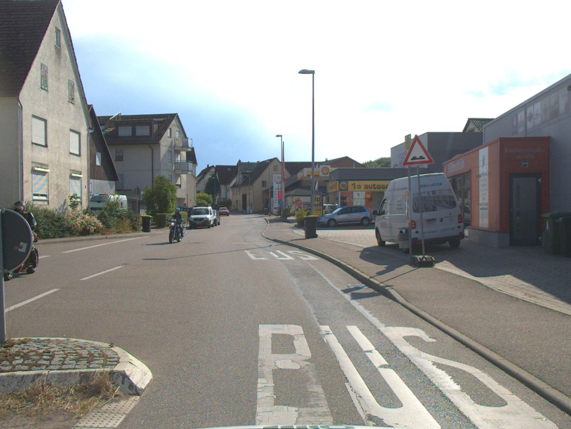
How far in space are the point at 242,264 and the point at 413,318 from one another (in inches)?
348

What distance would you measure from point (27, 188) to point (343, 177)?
24.7m

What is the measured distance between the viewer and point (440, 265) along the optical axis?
48.9 feet

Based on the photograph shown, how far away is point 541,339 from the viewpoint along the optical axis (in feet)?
22.3

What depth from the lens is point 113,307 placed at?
359 inches

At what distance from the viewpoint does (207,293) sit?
35.2ft

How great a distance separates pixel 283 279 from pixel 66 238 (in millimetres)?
17417

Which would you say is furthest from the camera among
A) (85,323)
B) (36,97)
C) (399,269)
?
(36,97)

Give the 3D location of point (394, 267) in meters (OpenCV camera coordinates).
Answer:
(2.76, 1.28, 14.57)

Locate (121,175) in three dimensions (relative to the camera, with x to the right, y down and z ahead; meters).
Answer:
(-19.21, -4.34, 67.20)

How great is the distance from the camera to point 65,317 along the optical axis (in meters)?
8.26

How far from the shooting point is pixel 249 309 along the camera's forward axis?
9031 mm

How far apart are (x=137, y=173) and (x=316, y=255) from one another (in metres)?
50.7

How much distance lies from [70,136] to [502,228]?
26624 millimetres

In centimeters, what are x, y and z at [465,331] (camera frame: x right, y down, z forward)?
(231, 142, 741)

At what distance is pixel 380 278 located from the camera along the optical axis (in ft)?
40.7

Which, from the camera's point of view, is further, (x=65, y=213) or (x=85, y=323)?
(x=65, y=213)

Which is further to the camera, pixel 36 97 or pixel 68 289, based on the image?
pixel 36 97

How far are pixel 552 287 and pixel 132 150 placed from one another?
61279mm

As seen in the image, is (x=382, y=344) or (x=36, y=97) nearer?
(x=382, y=344)

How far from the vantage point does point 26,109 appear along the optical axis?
28745 millimetres

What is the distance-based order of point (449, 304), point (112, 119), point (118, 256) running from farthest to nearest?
point (112, 119)
point (118, 256)
point (449, 304)

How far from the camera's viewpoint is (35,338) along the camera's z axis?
6.11m
